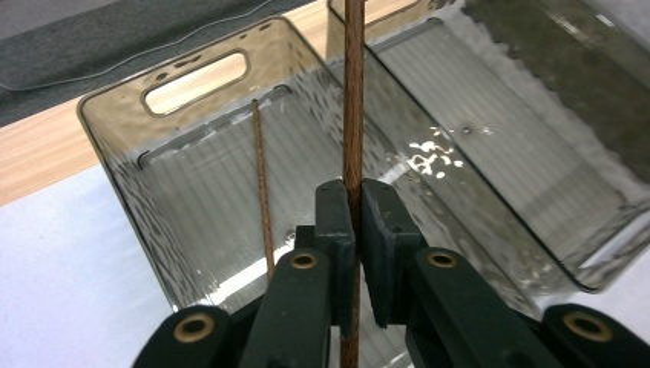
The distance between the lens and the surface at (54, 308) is 22.8 cm.
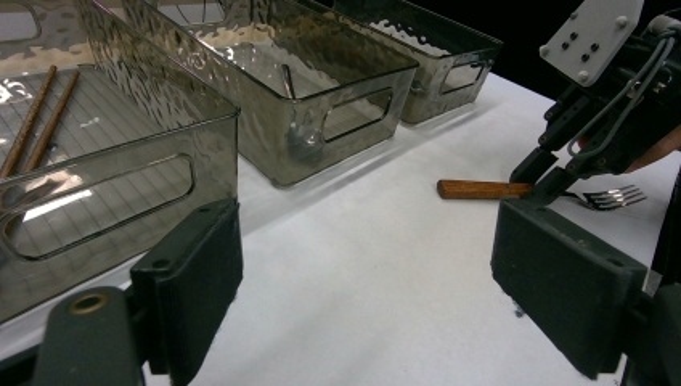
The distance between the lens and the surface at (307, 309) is 20.0 cm.
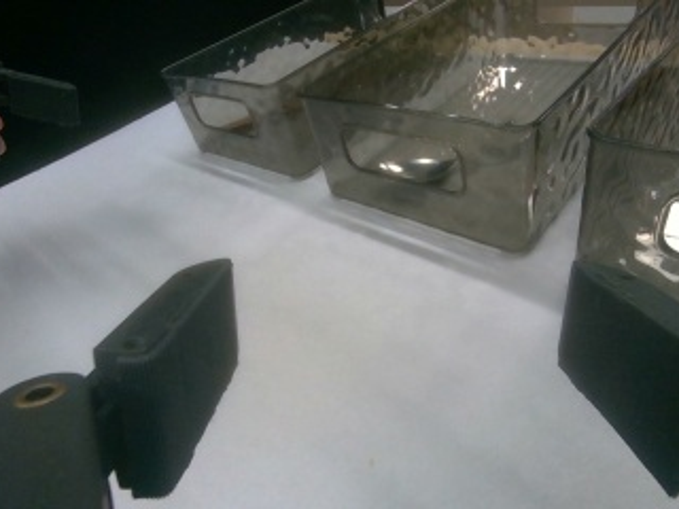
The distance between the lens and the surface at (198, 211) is 36.3 cm.
